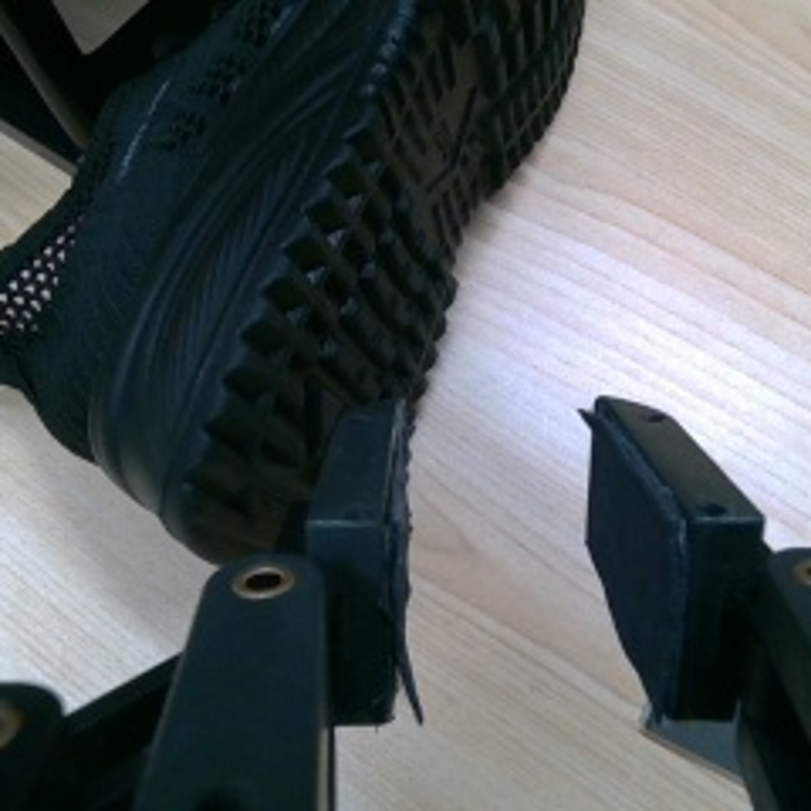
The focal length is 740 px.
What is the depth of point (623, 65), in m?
0.27
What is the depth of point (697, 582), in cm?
7.3
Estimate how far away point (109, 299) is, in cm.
15.7
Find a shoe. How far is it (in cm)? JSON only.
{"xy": [214, 305], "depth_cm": 14.1}
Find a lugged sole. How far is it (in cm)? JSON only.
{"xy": [315, 346], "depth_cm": 15.6}
